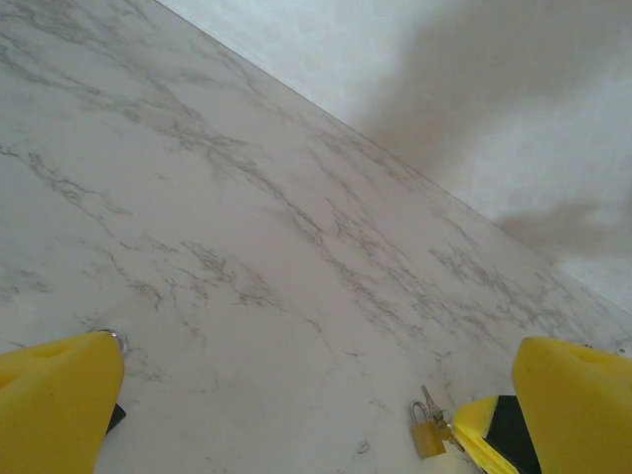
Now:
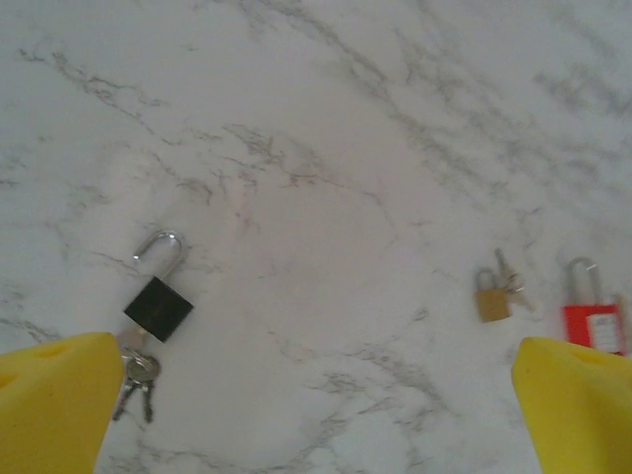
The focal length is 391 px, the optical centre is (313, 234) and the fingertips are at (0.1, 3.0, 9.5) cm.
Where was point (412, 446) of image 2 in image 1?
out of view
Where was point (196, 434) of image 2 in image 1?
out of view
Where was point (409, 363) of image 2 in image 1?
out of view
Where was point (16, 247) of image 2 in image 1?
out of view
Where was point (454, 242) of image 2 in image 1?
[386, 375]
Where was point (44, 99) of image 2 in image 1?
[5, 187]
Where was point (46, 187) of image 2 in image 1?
out of view
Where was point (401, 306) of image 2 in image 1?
[344, 437]
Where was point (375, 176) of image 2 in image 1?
[315, 306]
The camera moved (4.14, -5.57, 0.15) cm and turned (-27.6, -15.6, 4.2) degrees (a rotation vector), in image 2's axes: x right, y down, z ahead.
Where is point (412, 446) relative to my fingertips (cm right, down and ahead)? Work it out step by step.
Same point in image 1: out of view, so can't triangulate
Estimated depth ≈ 27.3 cm
Right of the camera ≈ 7.0 cm
Down from the camera ≈ 15.0 cm
Offset = (right, down, depth) − fingertips = (7.0, 15.0, 27.3) − (0.1, 3.0, 9.5) = (6.9, 12.0, 17.8) cm
Between the fingers? no
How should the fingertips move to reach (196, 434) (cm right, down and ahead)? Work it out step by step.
Same point in image 1: out of view, so can't triangulate
Estimated depth ≈ 23.9 cm
Right of the camera ≈ -7.3 cm
Down from the camera ≈ 12.4 cm
Offset = (right, down, depth) − fingertips = (-7.3, 12.4, 23.9) − (0.1, 3.0, 9.5) = (-7.4, 9.4, 14.4) cm
Between the fingers? no
